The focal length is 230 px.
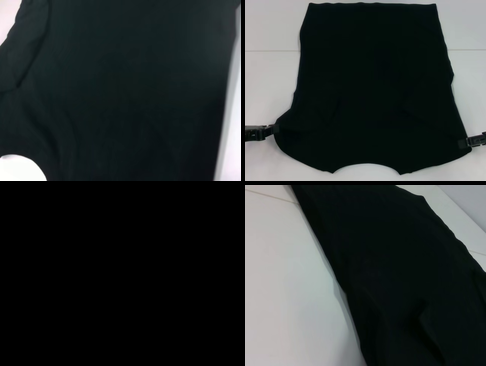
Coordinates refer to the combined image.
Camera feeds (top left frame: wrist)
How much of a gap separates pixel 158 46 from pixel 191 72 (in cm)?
5.5

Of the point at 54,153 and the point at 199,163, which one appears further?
the point at 54,153

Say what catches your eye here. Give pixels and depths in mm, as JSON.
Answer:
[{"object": "black shirt", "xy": [124, 90], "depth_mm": 279}]

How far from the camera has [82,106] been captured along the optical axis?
313mm

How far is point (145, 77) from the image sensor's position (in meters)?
0.267

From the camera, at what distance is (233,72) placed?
214 mm

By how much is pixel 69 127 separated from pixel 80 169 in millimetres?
61

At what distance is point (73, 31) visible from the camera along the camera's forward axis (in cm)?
37.4

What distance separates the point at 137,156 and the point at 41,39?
0.952ft

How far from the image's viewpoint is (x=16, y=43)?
18.19 inches

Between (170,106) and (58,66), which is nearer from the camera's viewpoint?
(170,106)

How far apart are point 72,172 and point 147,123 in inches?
4.63

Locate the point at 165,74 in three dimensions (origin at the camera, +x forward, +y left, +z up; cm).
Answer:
(25.4, -4.7, 1.8)

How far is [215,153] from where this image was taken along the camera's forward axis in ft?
0.678

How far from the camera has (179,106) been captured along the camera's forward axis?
23.3 centimetres

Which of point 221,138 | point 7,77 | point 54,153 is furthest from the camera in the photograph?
point 7,77

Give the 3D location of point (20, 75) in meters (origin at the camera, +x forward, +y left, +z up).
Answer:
(0.423, 0.188, 0.028)

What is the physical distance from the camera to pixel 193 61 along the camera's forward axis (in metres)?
0.239
